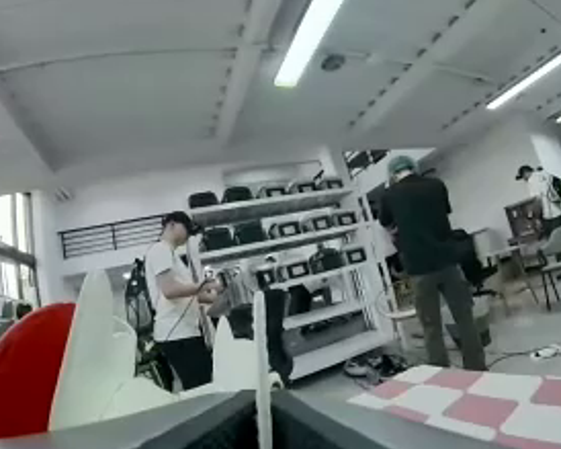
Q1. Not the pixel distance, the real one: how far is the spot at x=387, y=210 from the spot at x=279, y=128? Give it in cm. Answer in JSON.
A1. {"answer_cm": 240.5}

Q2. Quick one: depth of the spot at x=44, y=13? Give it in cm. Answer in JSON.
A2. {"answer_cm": 148.5}

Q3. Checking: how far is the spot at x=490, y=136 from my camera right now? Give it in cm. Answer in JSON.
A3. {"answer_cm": 511.3}

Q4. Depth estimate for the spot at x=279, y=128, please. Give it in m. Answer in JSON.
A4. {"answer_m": 3.968}

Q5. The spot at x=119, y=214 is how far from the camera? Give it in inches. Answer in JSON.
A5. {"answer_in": 275.0}

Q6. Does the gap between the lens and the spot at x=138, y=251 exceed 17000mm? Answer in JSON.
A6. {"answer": false}

